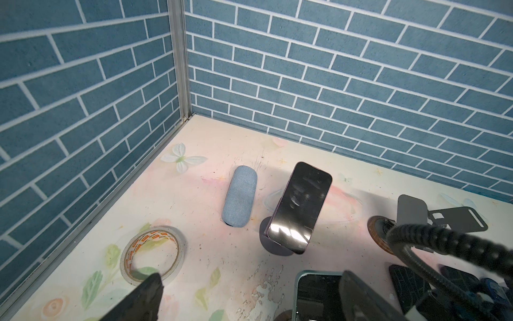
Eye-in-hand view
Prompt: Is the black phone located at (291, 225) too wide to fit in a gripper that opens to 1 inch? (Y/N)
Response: Y

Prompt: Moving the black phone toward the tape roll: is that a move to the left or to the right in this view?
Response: left

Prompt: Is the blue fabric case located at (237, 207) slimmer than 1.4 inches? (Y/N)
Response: N

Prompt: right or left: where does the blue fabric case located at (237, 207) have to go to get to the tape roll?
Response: left

